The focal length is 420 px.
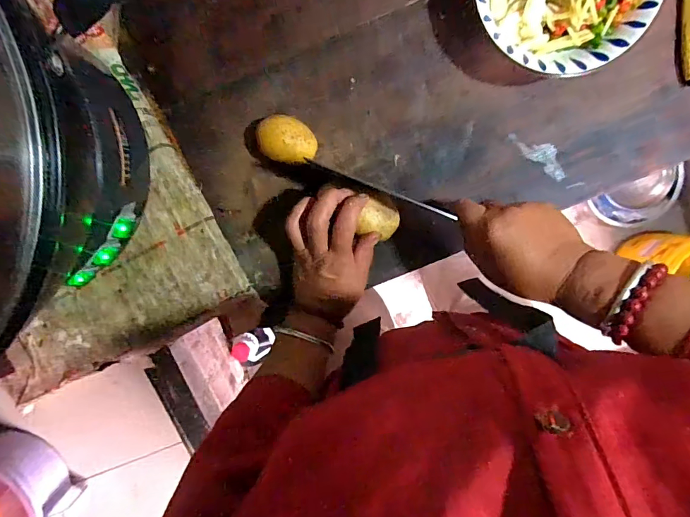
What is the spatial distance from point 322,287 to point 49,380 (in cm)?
33.4

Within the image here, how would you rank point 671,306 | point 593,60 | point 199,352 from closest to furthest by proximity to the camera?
point 671,306 < point 593,60 < point 199,352

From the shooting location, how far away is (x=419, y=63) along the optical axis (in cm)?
45.5

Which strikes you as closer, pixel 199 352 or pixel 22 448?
pixel 22 448

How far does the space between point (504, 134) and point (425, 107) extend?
0.312 ft

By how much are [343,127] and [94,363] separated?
0.389 meters

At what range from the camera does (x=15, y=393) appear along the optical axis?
47.5 centimetres

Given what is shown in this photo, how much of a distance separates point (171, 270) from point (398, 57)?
0.339 meters

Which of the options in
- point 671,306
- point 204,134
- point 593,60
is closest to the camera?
point 671,306

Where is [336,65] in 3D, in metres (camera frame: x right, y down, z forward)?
(-0.010, -0.210, 0.452)

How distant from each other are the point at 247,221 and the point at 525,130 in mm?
332

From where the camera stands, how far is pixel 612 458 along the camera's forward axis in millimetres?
150

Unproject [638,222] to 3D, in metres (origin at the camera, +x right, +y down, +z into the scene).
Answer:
(0.826, -0.100, 1.173)

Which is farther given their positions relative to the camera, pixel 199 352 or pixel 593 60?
pixel 199 352

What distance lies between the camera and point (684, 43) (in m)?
0.434

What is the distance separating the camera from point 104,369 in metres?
0.487

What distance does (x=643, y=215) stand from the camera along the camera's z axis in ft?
3.826

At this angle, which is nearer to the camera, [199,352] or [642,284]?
[642,284]

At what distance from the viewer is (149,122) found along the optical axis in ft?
1.415

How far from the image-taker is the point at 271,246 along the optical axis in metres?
0.497

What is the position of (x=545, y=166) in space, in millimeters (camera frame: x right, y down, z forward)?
(225, -104, 470)

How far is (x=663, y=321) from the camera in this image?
29.5 cm

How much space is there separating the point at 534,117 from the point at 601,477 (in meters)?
0.409
